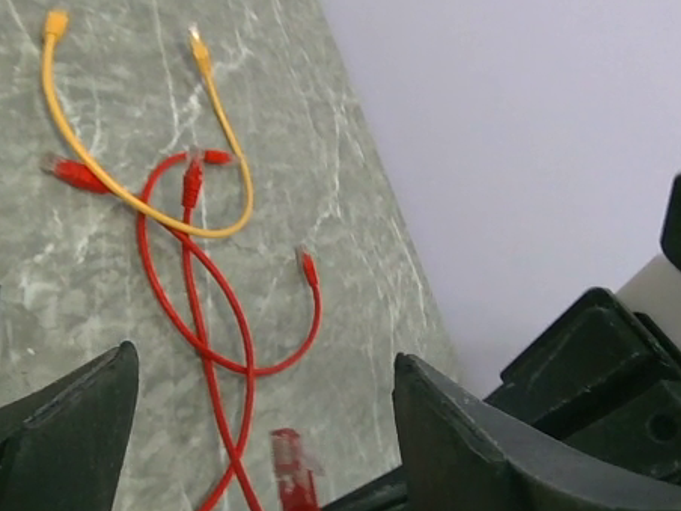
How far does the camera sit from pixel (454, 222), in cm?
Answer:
81.8 cm
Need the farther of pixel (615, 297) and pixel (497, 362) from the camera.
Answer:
pixel (497, 362)
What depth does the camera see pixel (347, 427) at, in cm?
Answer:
53.2 cm
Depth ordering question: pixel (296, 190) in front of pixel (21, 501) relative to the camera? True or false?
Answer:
false
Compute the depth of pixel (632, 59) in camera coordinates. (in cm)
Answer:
70.7 cm
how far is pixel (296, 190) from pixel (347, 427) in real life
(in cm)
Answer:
24.1 cm
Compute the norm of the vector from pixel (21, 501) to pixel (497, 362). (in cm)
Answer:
77.5 cm
